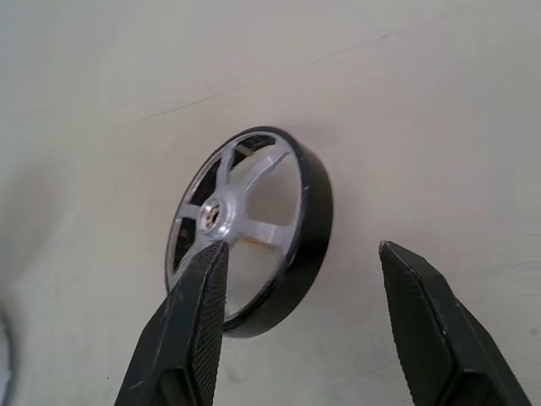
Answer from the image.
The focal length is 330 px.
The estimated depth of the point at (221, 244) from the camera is 9.7 cm.
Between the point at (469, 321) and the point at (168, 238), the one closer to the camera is the point at (469, 321).
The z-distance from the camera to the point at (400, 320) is 8.7 cm.
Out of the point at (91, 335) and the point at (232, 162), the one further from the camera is the point at (91, 335).
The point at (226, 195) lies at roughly 14.0 cm from the camera.
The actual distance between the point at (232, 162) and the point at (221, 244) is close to 5.8 cm.
